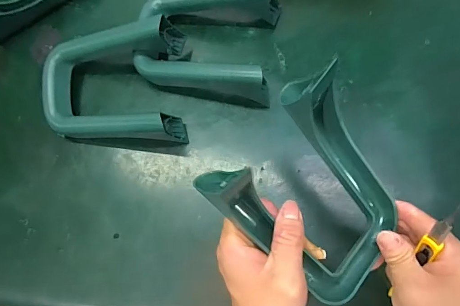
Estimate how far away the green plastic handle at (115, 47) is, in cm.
40.9
